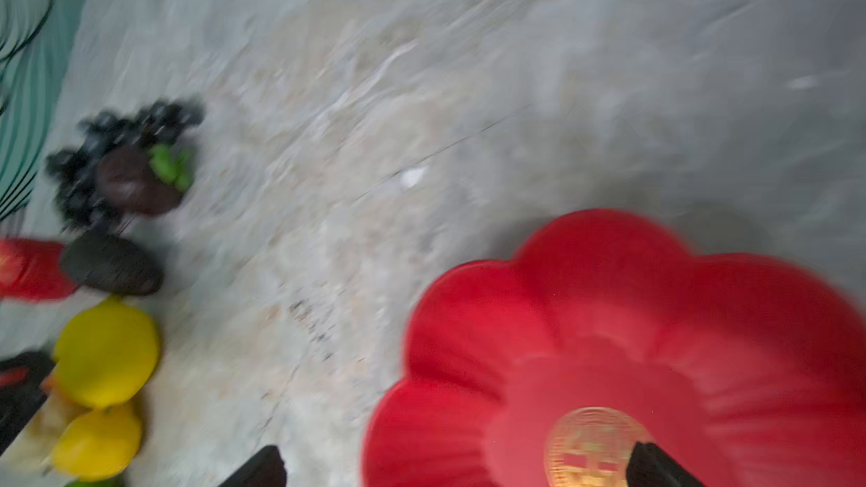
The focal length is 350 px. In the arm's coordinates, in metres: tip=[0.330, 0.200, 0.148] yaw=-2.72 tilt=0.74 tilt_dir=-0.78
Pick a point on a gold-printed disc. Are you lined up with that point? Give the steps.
Gold-printed disc: pixel (590, 442)
Spot straight below the gripper: (522, 392)
Error right in the picture ≈ 0.038 m
Error up in the picture ≈ -0.025 m
Picture right, in the arm's axes = (cos(yaw), sin(yaw)) = (cos(-2.72), sin(-2.72)) = (-0.912, -0.409)
Picture up, in the arm's axes = (-sin(yaw), cos(yaw)) = (0.409, -0.912)
Move = error right × picture right + error up × picture up = 0.038 × (-0.912, -0.409) + (-0.025) × (0.409, -0.912) = (-0.045, 0.007) m
Target = tip + move = (0.330, 0.200) + (-0.045, 0.007) = (0.285, 0.207) m
Distance to move = √((-0.045)² + 0.007²) = 0.046 m
Lined up (within 0.02 m)? 0.046 ≥ 0.02, so no
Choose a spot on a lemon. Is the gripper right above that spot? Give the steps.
Lemon: pixel (94, 453)
Spot straight below the gripper: (522, 392)
Error right in the picture ≈ -0.350 m
Error up in the picture ≈ -0.051 m
Picture right, in the arm's axes = (cos(yaw), sin(yaw)) = (cos(-2.72), sin(-2.72)) = (-0.912, -0.409)
Picture up, in the arm's axes = (-sin(yaw), cos(yaw)) = (0.409, -0.912)
Move = error right × picture right + error up × picture up = -0.350 × (-0.912, -0.409) + (-0.051) × (0.409, -0.912) = (0.298, 0.190) m
Target = tip + move = (0.330, 0.200) + (0.298, 0.190) = (0.628, 0.390) m
Distance to move = √(0.298² + 0.190²) = 0.353 m
Lined up (within 0.02 m)? 0.353 ≥ 0.02, so no
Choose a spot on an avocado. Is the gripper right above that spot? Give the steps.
Avocado: pixel (104, 261)
Spot straight below the gripper: (522, 392)
Error right in the picture ≈ -0.363 m
Error up in the picture ≈ 0.099 m
Picture right, in the arm's axes = (cos(yaw), sin(yaw)) = (cos(-2.72), sin(-2.72)) = (-0.912, -0.409)
Picture up, in the arm's axes = (-sin(yaw), cos(yaw)) = (0.409, -0.912)
Move = error right × picture right + error up × picture up = -0.363 × (-0.912, -0.409) + 0.099 × (0.409, -0.912) = (0.372, 0.058) m
Target = tip + move = (0.330, 0.200) + (0.372, 0.058) = (0.702, 0.258) m
Distance to move = √(0.372² + 0.058²) = 0.376 m
Lined up (within 0.02 m)? 0.376 ≥ 0.02, so no
